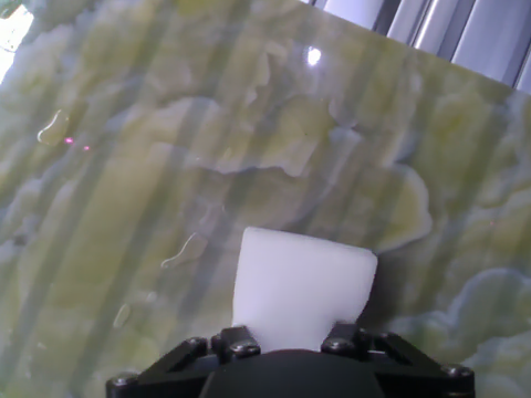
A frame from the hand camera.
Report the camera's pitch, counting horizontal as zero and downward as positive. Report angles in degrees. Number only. 84
